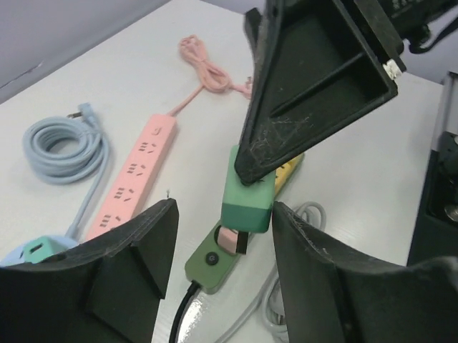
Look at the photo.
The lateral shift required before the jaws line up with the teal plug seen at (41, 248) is 18.9 centimetres to the left.
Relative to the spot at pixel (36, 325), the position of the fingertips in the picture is higher.
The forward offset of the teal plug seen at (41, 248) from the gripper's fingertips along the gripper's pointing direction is 3.4 centimetres.
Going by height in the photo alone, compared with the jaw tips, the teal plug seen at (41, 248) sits lower.
